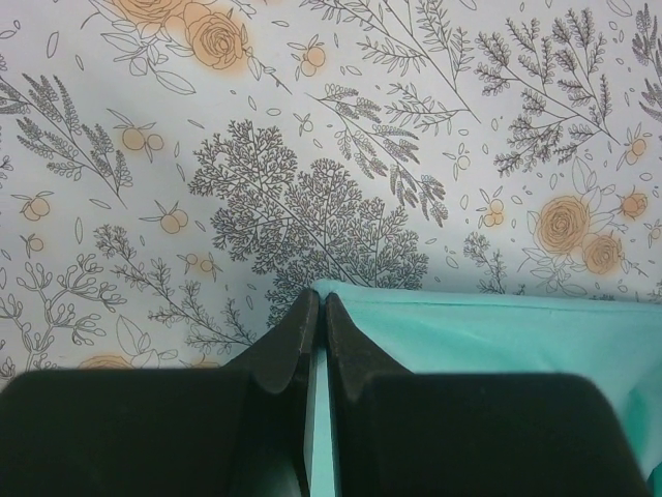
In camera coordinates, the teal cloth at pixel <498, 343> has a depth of 264 millimetres.
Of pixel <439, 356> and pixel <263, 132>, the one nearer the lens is pixel <263, 132>.
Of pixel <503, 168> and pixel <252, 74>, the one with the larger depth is pixel <503, 168>.
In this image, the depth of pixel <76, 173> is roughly 209 millimetres.
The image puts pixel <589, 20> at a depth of 241 millimetres.
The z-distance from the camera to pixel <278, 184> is 229 millimetres.
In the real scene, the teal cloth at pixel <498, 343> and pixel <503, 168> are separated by 112 millimetres, point to point.
